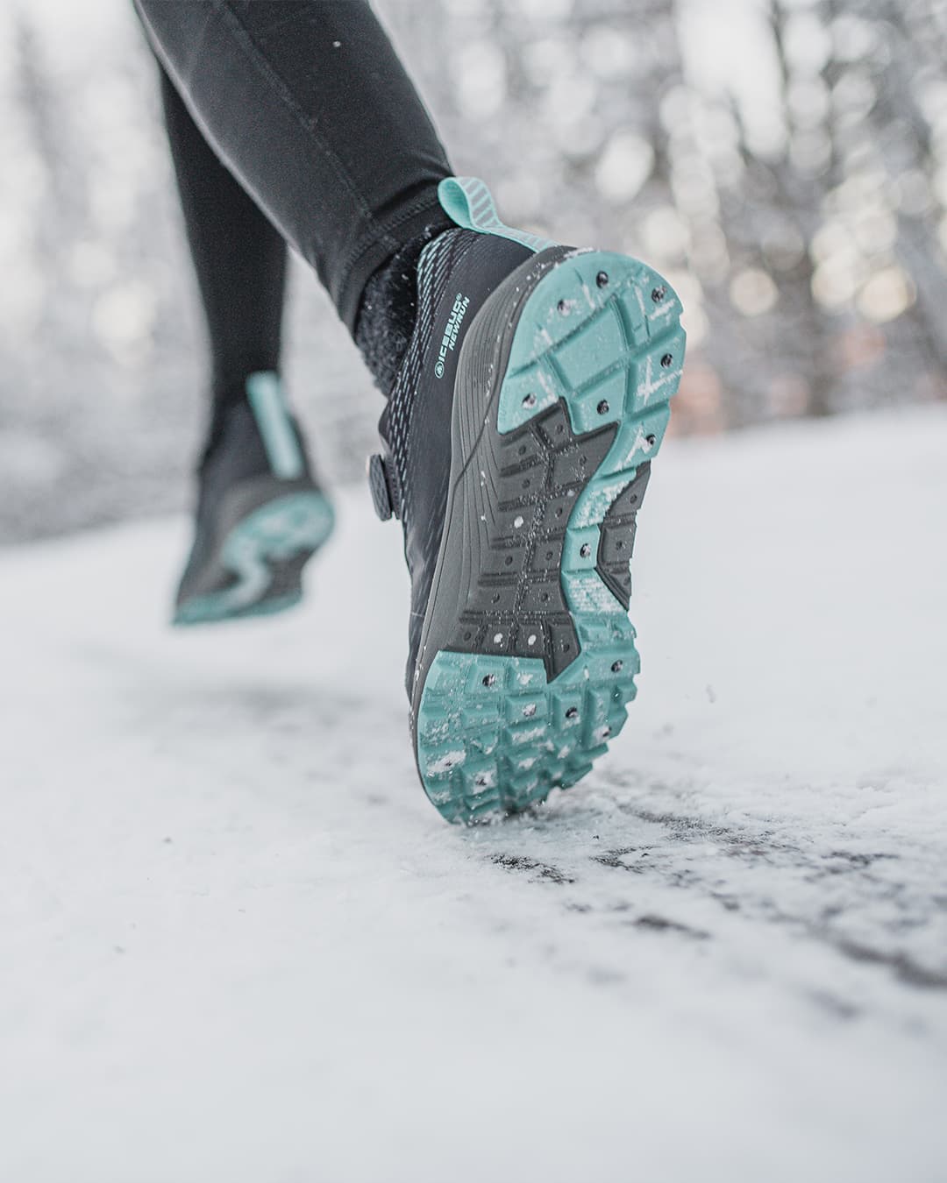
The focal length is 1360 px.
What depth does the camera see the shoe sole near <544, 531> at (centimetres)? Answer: Approx. 64.3 centimetres.
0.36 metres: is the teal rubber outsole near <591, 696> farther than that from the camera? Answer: Yes.
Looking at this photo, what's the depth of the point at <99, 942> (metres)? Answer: Approx. 0.579 metres.
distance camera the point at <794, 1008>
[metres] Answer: Approx. 0.488 metres.
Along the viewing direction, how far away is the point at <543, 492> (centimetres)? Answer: Approx. 63.8 centimetres.
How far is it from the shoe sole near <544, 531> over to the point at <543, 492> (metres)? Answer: Approx. 0.019 metres.
